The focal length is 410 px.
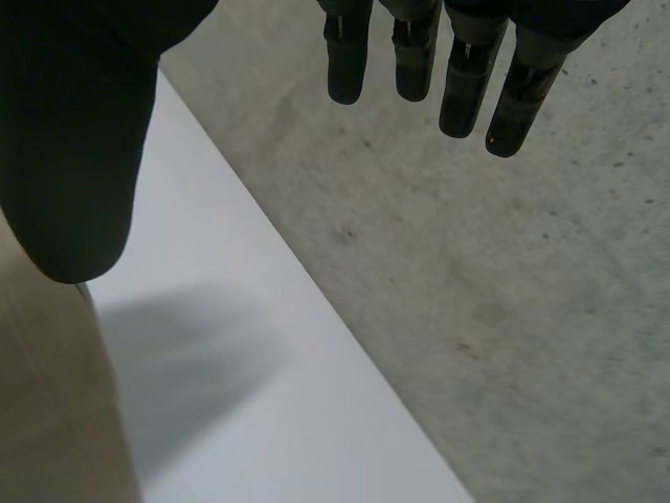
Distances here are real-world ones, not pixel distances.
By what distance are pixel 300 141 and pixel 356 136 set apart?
7.6cm

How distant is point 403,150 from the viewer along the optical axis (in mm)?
520

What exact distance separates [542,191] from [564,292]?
12.1 cm

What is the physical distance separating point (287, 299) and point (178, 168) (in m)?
0.203

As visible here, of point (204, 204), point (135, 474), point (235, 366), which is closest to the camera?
point (135, 474)

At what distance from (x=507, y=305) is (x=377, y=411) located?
199 millimetres

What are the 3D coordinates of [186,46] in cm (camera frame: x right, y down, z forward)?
(-21.1, -29.4, 59.7)

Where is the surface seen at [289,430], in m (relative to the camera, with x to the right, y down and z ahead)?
(-0.038, 0.165, 0.372)

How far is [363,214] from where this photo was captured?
1.762 feet

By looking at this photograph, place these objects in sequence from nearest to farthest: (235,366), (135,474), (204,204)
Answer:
1. (135,474)
2. (235,366)
3. (204,204)

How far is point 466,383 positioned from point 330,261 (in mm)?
230

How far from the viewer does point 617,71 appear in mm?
451

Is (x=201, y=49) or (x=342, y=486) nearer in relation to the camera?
(x=342, y=486)

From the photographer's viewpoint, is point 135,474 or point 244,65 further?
point 244,65

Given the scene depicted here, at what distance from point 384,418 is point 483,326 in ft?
0.532

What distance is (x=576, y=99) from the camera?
0.463m

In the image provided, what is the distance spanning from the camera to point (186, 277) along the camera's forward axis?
0.398 meters

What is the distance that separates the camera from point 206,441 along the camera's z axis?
1.011ft

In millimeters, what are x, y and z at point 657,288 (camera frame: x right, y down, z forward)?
(359, 45, 449)

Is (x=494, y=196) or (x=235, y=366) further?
(x=494, y=196)

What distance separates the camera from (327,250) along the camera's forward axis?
55.3 cm

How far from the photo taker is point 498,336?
49.8cm

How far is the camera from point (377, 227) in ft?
1.749
